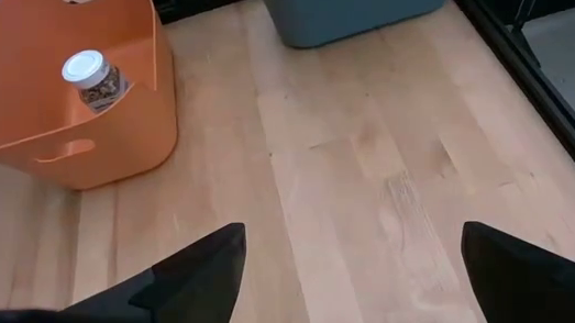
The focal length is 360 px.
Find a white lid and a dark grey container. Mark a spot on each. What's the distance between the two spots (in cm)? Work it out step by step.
White lid: at (85, 68), depth ≈ 36.6 cm
Dark grey container: at (324, 8), depth ≈ 42.7 cm
Difference in the image plane ≈ 26.5 cm
Depth difference = 42.7 - 36.6 = 6.1 cm
Distance = √(difference in the image plane² + depth difference²) = √(26.5² + 6.1²) = 27.2 cm
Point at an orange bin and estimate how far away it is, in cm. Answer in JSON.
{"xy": [19, 51], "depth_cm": 44.1}
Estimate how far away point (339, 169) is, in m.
0.391
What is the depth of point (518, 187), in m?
0.350
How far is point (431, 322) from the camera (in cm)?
30.6
